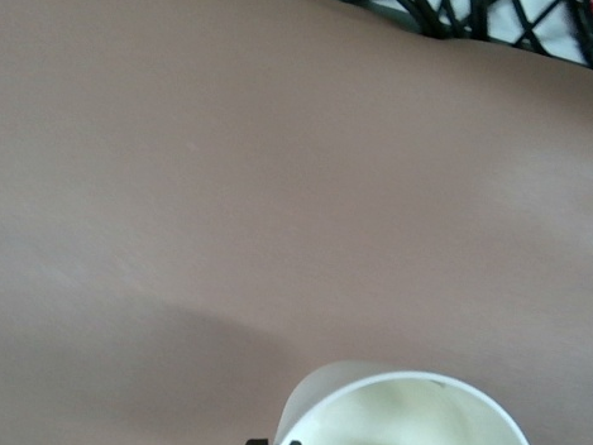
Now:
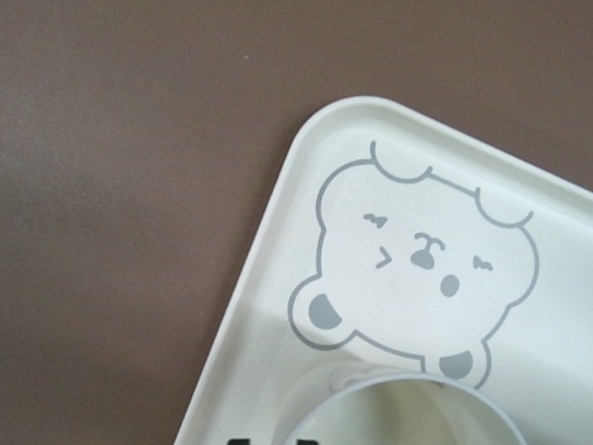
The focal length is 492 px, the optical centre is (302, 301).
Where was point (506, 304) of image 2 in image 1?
out of view
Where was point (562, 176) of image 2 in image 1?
out of view
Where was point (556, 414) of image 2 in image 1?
out of view
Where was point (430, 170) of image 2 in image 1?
out of view
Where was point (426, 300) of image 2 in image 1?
out of view
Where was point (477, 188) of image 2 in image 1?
out of view
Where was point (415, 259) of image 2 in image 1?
out of view
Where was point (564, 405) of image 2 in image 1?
out of view
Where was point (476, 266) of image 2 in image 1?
out of view
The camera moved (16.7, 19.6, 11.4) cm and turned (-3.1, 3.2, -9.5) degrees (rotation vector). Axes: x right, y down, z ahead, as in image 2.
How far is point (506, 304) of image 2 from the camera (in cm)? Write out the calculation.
Same point in image 1: out of view, so can't triangulate
Depth by eye ≈ 21.3 cm
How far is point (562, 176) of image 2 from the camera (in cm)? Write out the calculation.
Same point in image 1: out of view, so can't triangulate
Depth by eye ≈ 21.7 cm
